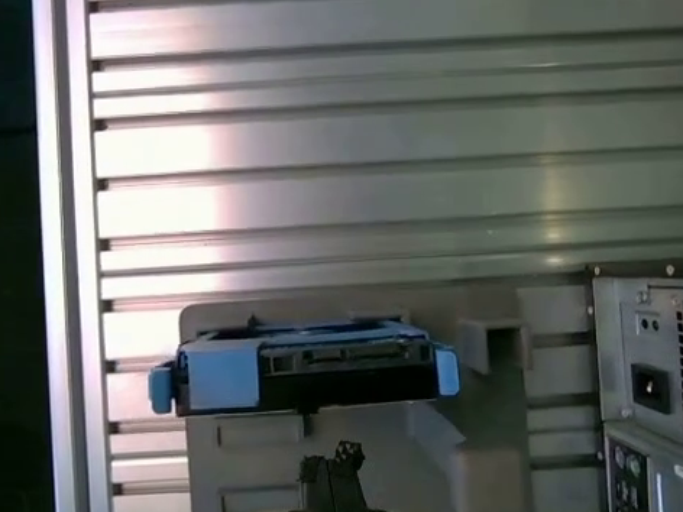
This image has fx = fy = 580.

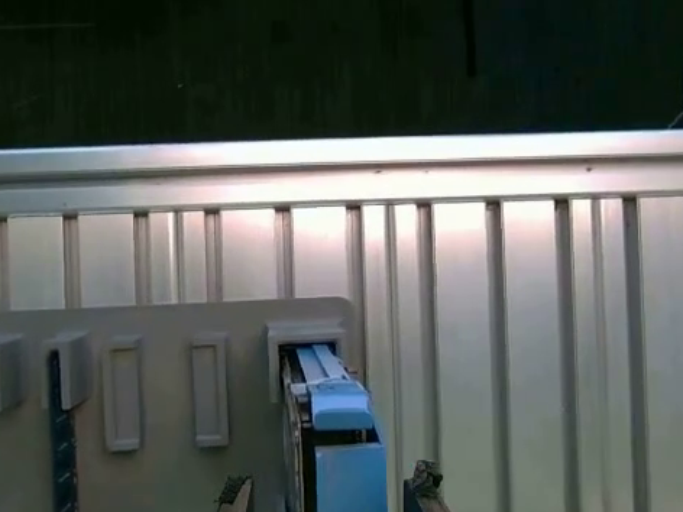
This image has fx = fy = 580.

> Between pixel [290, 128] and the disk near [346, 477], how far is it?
~40.1 inches.
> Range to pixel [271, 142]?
~12.6 inches.
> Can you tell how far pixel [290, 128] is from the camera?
~44.4 inches.
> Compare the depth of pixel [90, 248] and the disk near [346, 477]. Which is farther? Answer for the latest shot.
Pixel [90, 248].
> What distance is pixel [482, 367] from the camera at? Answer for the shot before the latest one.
~13.3 inches.
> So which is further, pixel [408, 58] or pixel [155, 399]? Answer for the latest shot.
Pixel [408, 58].
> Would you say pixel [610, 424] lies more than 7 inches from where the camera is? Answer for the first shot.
Yes.
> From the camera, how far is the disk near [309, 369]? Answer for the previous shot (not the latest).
~8.6 inches.
